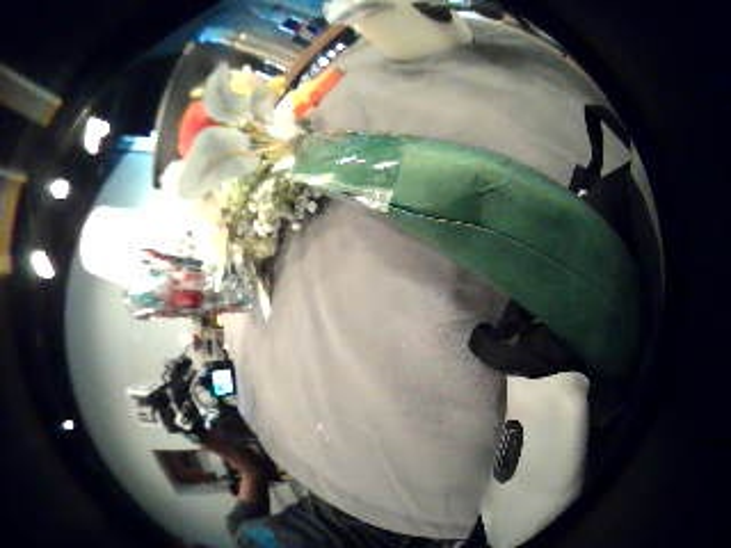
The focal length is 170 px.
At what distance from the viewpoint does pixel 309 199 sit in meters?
0.17

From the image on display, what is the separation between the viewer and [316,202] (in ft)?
0.59
